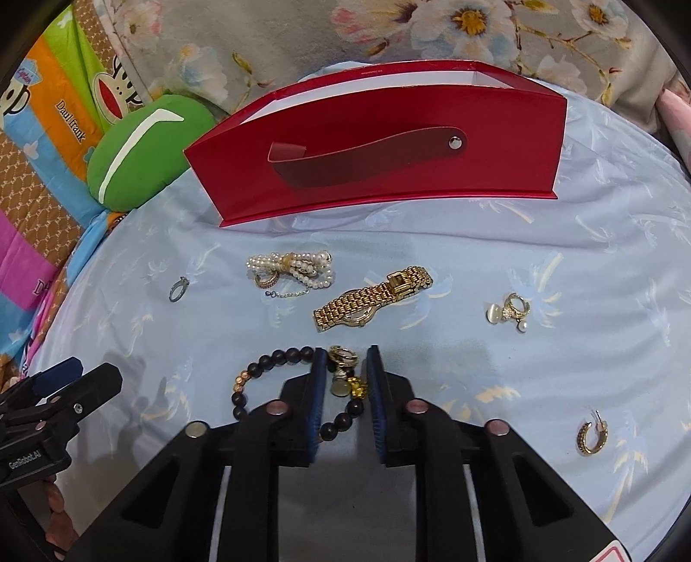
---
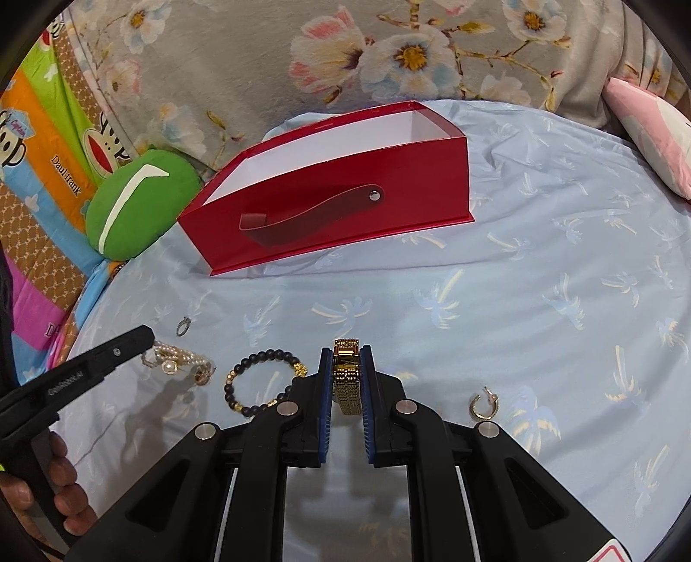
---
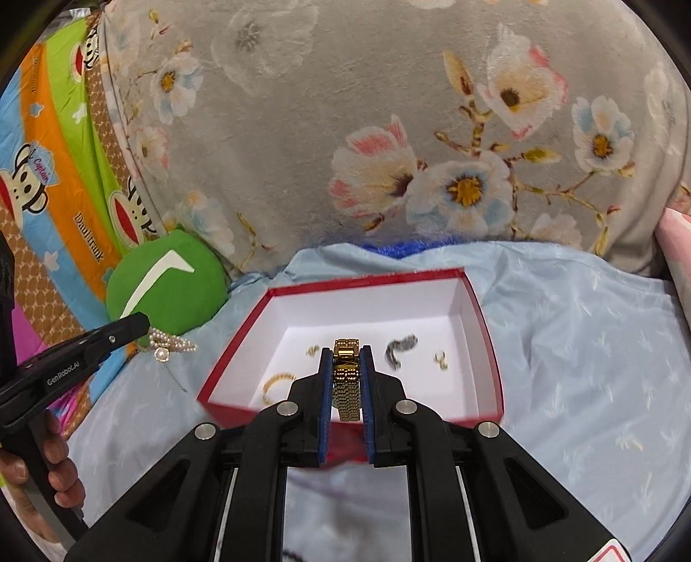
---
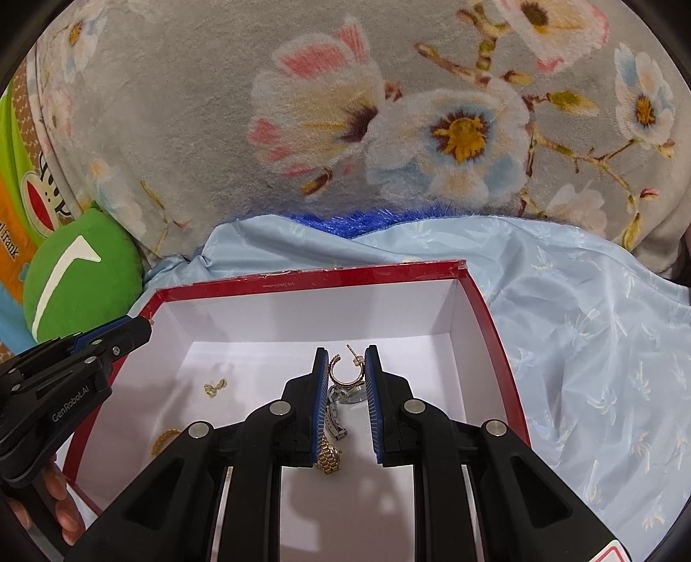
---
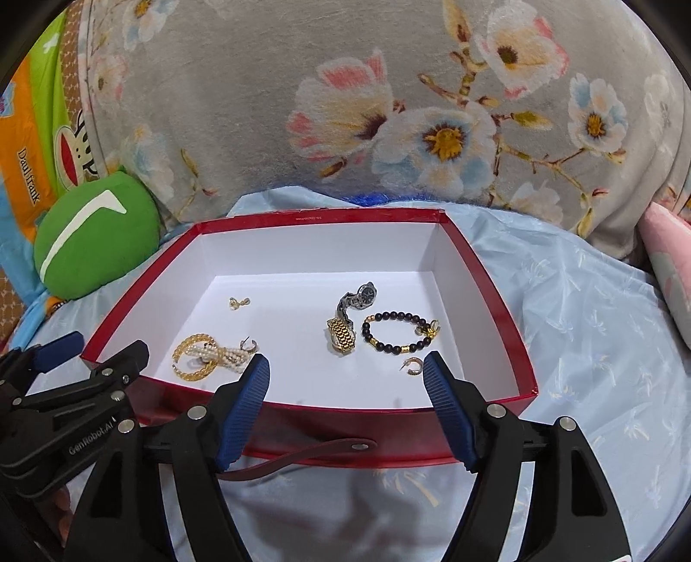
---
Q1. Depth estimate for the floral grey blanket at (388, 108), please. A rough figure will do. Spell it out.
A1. Thirty-four centimetres

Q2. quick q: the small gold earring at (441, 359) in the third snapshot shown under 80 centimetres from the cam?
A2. Yes

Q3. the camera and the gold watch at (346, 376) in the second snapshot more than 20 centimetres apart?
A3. No

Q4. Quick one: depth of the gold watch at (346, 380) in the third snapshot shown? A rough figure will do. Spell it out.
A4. Twelve centimetres

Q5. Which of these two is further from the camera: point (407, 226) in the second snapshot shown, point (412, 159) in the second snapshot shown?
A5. Point (407, 226) in the second snapshot shown

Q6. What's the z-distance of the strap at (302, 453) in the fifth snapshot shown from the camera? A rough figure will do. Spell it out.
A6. Fourteen centimetres

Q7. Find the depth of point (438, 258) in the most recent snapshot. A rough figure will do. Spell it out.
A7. Thirty-one centimetres

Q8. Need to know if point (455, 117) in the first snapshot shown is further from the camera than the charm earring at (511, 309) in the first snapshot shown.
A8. Yes

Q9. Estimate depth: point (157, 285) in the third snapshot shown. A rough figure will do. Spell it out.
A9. Fifty-four centimetres

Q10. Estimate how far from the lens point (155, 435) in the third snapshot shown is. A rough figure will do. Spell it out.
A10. Thirty-one centimetres

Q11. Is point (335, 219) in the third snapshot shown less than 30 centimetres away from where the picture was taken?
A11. No

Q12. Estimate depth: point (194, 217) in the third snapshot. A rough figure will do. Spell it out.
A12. Fifty-eight centimetres

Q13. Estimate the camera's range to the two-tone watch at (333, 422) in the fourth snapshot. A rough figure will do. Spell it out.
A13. Twenty centimetres

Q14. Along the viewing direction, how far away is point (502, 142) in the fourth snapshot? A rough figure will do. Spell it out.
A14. Twenty-five centimetres

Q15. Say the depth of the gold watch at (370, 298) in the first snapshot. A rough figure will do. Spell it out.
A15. Fifteen centimetres

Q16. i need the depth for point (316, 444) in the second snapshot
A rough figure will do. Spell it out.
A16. Six centimetres

